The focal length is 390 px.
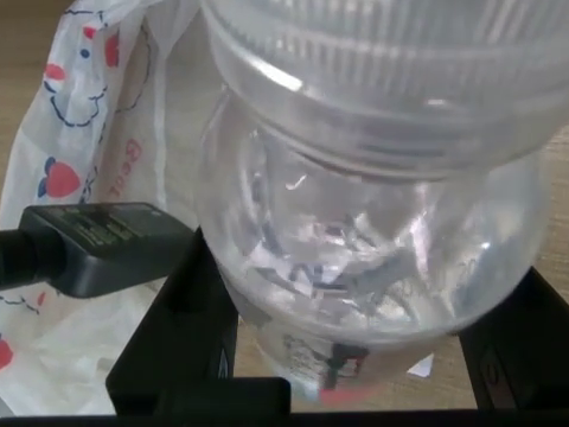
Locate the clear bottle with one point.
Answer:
(387,225)

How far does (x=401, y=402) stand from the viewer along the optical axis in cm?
23.9

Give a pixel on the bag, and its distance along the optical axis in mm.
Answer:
[91,131], 305 mm

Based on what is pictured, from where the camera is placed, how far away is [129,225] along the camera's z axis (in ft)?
0.889

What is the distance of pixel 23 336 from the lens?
296 mm

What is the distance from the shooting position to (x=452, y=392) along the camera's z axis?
0.744 ft

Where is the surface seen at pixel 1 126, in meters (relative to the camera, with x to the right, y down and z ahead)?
(-0.275, -0.085, 0.393)

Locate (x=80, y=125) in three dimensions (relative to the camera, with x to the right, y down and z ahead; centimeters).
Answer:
(-15.3, -6.7, 30.0)

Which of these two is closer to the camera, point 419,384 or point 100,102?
point 419,384

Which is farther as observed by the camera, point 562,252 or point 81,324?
point 81,324

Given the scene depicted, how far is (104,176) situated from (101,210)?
61 mm

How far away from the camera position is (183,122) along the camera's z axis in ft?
0.985

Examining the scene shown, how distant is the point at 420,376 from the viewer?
0.769 feet

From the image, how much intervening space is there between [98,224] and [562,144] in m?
0.278

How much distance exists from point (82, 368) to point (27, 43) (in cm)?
30.5

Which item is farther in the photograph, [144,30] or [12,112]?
[12,112]

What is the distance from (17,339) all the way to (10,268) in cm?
12.3

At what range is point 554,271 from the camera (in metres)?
0.206

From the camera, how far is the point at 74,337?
293 mm
